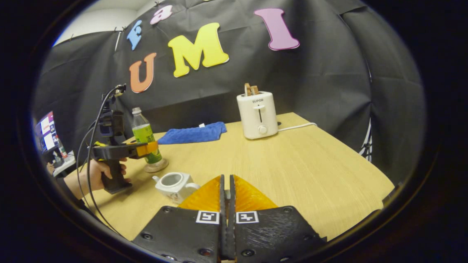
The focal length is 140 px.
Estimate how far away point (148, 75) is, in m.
0.843
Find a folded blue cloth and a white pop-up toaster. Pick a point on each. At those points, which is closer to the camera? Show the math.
Folded blue cloth: pixel (192, 133), depth ≈ 65.1 cm
White pop-up toaster: pixel (257, 115), depth ≈ 44.8 cm
Depths: 44.8 < 65.1
Closer: white pop-up toaster
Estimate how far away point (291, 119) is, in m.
0.620
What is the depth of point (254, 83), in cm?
66.2
